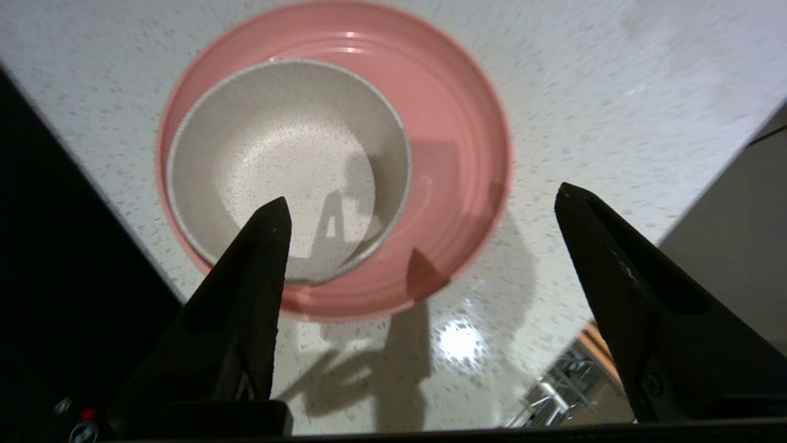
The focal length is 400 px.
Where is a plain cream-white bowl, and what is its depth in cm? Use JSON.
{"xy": [288, 167], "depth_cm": 25.0}
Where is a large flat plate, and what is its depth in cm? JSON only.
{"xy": [454, 153], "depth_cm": 25.3}
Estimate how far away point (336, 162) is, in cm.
25.1
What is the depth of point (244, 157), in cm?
24.7
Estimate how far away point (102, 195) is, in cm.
24.1
